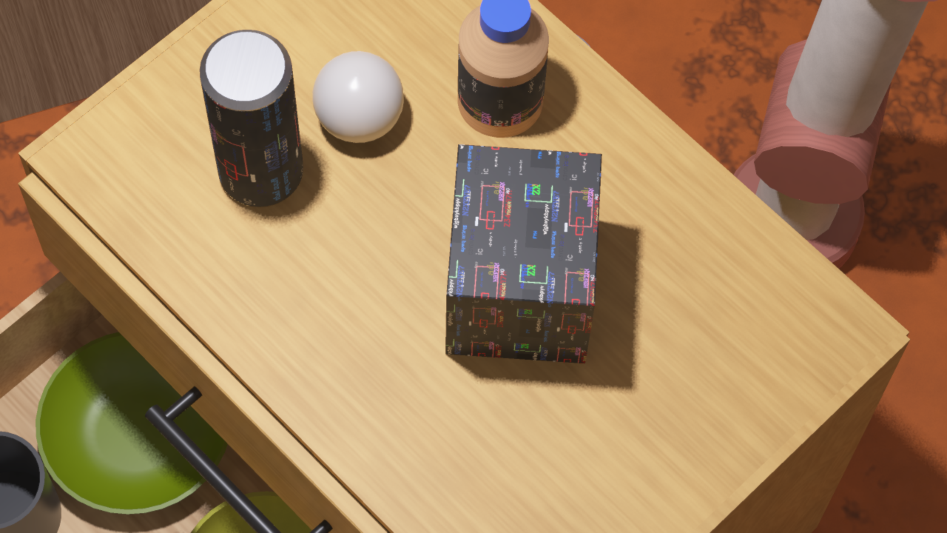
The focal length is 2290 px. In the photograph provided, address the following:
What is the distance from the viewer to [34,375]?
162.6 cm

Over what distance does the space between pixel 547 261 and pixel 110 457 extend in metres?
0.434

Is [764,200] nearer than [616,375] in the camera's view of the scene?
No

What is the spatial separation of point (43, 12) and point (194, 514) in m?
1.206

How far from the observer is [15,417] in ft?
5.292

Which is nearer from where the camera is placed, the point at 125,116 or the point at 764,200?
the point at 125,116

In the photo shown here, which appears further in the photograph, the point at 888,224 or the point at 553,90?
the point at 888,224

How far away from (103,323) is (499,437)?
40.3 centimetres

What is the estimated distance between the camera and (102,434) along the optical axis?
5.265 feet

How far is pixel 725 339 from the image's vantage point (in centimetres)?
138.9

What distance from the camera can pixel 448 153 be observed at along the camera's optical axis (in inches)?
56.63

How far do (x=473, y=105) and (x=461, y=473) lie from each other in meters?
0.232

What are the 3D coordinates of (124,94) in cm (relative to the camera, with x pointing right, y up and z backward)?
(-22.1, 10.9, -145.2)

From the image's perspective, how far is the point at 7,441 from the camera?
60.49 inches

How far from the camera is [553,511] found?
134.3 cm

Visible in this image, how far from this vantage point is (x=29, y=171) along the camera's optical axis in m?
1.445

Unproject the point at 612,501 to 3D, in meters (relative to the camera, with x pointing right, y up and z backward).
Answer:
(0.082, -0.138, -1.346)
